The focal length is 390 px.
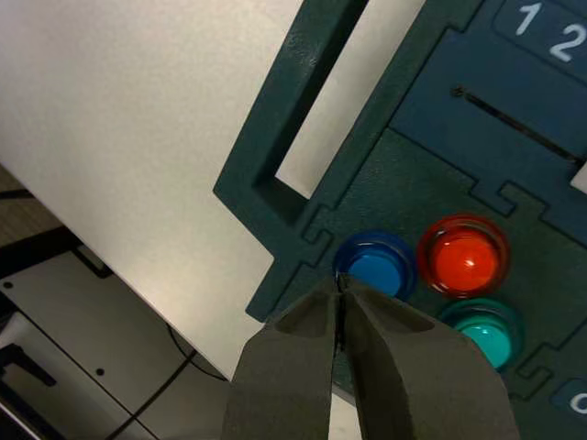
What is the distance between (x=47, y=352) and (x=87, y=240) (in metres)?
0.211

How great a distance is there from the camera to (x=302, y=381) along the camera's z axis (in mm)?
71

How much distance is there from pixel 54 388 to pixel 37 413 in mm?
47

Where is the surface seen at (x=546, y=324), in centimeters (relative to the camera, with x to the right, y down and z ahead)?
(9.4, 3.9, 13.9)

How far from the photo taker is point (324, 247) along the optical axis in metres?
0.155

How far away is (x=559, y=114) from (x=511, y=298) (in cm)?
6.7

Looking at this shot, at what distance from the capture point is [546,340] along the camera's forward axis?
0.140 metres

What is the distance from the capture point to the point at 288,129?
0.503ft

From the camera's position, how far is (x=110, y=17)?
0.246 meters

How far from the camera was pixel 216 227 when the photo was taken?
26.5 centimetres

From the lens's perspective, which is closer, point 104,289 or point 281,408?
point 281,408

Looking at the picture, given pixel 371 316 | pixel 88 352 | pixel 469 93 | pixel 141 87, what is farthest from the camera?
pixel 88 352

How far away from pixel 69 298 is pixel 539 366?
19.95 inches

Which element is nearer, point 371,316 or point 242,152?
point 371,316

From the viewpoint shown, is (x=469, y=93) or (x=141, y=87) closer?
(x=469, y=93)

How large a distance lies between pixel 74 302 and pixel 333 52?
474mm

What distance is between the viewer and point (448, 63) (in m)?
0.126

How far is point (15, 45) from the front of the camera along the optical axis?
0.270m

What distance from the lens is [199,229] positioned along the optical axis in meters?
0.269

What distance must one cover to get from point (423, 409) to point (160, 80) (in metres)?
0.241

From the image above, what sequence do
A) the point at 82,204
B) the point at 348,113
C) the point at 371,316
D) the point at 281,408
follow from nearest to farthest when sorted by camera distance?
1. the point at 281,408
2. the point at 371,316
3. the point at 348,113
4. the point at 82,204

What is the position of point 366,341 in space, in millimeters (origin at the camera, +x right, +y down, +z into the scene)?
(19, 31, 99)

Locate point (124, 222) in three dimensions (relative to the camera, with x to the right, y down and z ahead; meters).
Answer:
(-0.120, 0.002, 0.285)
